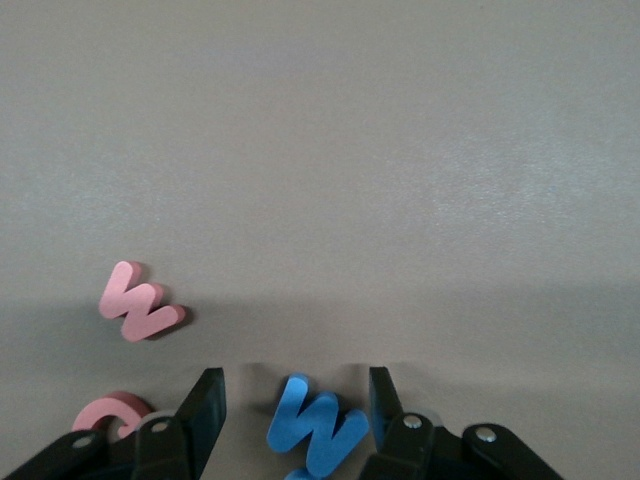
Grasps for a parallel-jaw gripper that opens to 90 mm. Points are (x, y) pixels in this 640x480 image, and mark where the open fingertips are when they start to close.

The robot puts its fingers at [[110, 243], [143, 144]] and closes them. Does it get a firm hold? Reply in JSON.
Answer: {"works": false, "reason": "misses"}

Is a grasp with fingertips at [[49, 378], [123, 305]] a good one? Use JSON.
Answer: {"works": false, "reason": "finger_hits_object"}

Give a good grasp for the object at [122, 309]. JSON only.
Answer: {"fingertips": [[104, 343], [177, 266]]}

